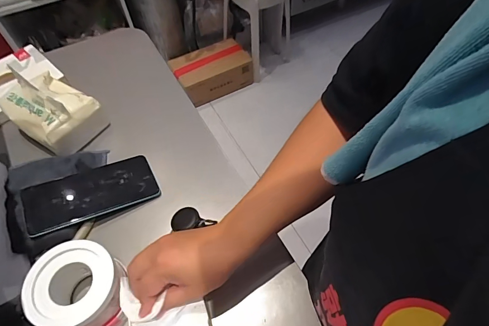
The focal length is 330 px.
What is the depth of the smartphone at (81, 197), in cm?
44.5
